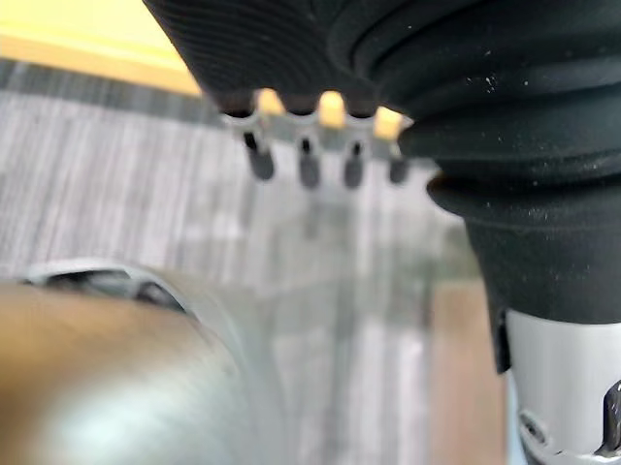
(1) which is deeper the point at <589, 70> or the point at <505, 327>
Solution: point at <505, 327>
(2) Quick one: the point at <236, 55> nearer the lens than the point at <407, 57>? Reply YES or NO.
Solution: NO
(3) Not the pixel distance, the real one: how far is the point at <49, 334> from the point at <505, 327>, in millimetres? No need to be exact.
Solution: 159
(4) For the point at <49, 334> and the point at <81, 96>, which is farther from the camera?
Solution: point at <81, 96>
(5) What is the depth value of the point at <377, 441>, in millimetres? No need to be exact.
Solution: 507
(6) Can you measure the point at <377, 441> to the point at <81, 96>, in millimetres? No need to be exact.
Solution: 776
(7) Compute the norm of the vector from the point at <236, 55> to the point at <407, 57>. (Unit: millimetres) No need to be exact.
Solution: 48
